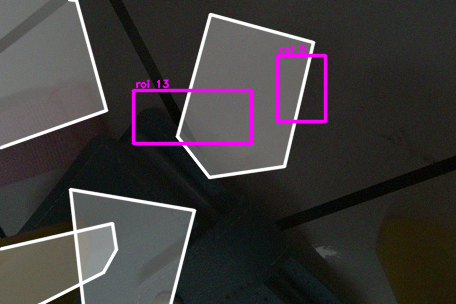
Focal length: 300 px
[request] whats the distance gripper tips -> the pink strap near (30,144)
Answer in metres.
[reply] approx. 0.086m
